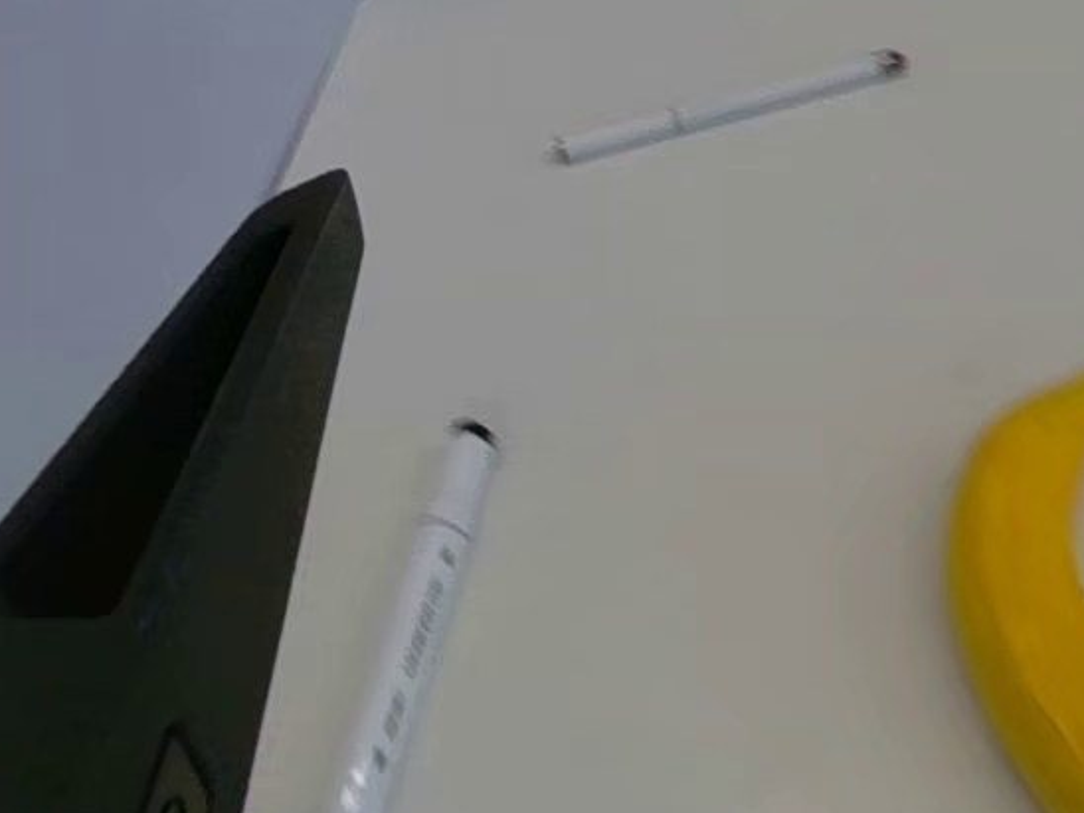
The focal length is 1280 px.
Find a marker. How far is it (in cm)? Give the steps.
Position in the image: (683, 119)
Edge pixels: (550, 155), (906, 59)
Apparent span = √((906 - 550)² + (155 - 59)²) = 369 px
Actual span ≈ 14.6 cm
Distance = focal length · actual span / apparent span = 1280 · 14.6 / 369 = 50.6 cm
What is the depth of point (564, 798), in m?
0.351
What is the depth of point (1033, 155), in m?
0.472
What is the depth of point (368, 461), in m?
0.429
